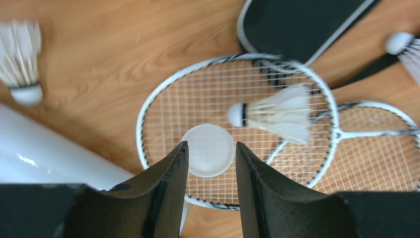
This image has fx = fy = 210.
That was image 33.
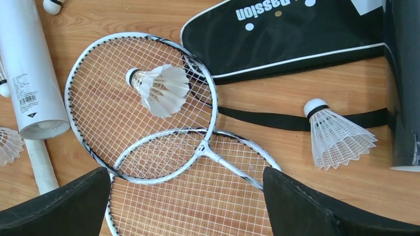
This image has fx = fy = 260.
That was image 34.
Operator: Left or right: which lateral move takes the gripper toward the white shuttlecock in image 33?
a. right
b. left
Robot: a
